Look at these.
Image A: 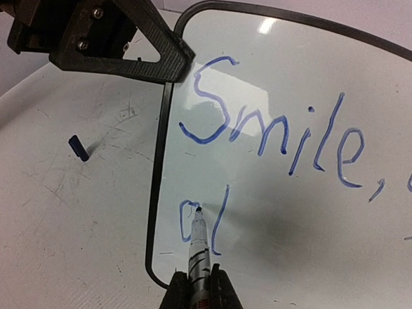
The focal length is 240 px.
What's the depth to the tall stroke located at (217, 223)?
approximately 14.8 centimeters
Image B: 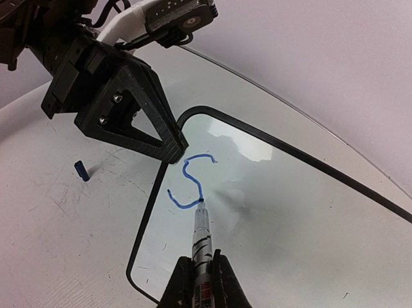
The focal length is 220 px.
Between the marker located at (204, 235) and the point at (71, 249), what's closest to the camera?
the marker located at (204, 235)
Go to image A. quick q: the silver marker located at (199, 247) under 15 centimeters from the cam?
yes
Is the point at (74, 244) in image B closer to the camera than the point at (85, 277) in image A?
no
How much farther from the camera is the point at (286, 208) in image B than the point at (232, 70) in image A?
2.6 centimeters
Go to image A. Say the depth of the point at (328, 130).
approximately 11.1 centimeters
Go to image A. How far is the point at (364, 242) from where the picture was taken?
approximately 11.8 centimeters
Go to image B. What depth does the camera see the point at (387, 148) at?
approximately 41.1 centimeters
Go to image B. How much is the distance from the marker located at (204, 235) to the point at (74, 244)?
approximately 24.0 centimeters
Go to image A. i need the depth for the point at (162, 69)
approximately 12.4 centimeters
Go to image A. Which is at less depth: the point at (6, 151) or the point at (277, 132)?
the point at (277, 132)
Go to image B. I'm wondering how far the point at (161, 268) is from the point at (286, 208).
approximately 13.2 centimeters
